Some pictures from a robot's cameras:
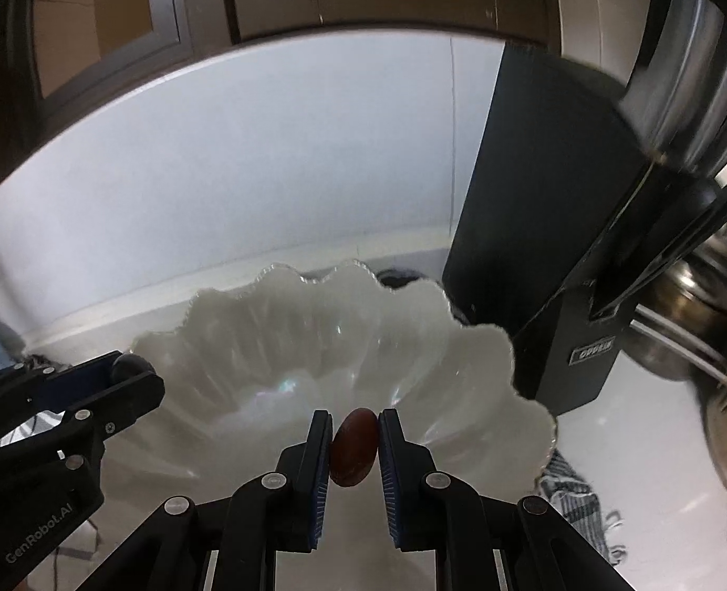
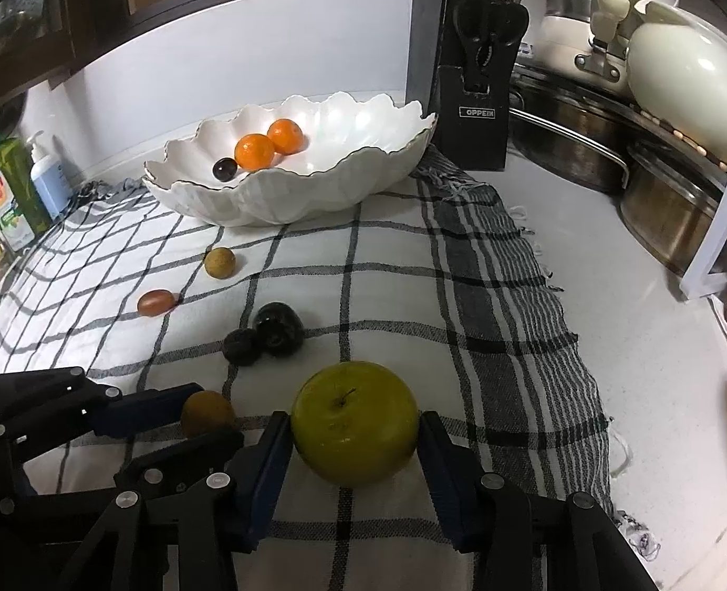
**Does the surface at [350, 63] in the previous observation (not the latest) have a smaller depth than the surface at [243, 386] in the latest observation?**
no

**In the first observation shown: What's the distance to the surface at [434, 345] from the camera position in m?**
0.212

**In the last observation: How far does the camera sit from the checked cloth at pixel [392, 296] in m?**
0.194

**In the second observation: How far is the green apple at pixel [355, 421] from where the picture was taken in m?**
0.096

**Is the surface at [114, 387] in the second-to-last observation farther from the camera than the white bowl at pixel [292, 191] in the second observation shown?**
no

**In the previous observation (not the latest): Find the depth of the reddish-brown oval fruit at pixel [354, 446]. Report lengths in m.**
0.100

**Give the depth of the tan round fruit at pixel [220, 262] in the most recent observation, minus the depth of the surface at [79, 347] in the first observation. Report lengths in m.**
-0.068

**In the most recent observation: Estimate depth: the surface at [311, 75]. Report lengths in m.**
0.393

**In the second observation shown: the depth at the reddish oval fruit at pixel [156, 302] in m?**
0.192

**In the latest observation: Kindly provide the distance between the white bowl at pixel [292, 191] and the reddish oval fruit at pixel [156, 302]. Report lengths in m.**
0.120

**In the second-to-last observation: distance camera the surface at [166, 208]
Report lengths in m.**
0.242

